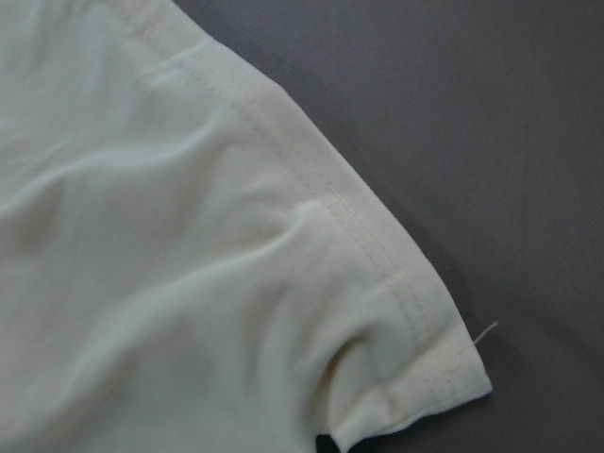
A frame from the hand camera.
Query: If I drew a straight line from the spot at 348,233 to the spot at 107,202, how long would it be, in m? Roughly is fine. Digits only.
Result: 0.10
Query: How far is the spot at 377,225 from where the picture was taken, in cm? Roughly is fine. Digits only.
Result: 15
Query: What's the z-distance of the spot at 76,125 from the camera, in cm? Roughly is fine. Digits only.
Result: 18
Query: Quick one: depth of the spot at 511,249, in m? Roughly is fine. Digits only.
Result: 0.15
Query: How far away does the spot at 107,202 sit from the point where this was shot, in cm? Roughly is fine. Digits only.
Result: 17
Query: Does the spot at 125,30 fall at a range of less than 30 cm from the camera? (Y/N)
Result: Y
